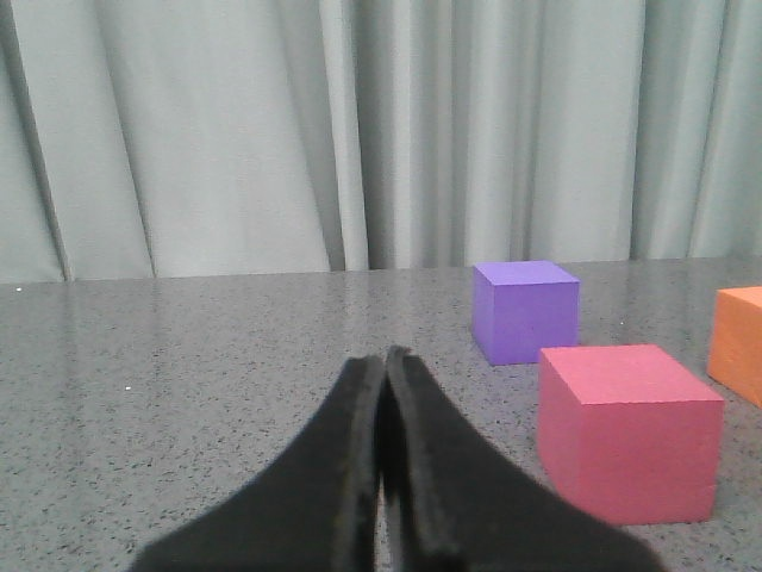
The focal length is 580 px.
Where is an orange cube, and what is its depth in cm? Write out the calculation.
Location: (741, 343)
Edge pixels: (734, 288), (734, 391)
Size in pixels = 391 - 288 = 103 px
True size ≈ 6.5 cm
Depth = focal length * true size / size in pixels = 580 * 6.5 / 103 = 36.6 cm
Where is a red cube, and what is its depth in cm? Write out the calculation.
Location: (628, 433)
Edge pixels: (537, 434), (722, 434)
Size in pixels = 722 - 537 = 185 px
True size ≈ 8.4 cm
Depth = focal length * true size / size in pixels = 580 * 8.4 / 185 = 26.3 cm
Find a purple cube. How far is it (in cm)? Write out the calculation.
Location: (524, 310)
Edge pixels: (473, 313), (579, 313)
Size in pixels = 579 - 473 = 106 px
True size ≈ 7.8 cm
Depth = focal length * true size / size in pixels = 580 * 7.8 / 106 = 42.7 cm
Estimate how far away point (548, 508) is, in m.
0.066
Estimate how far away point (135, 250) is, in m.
0.655
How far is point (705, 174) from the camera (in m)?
0.670
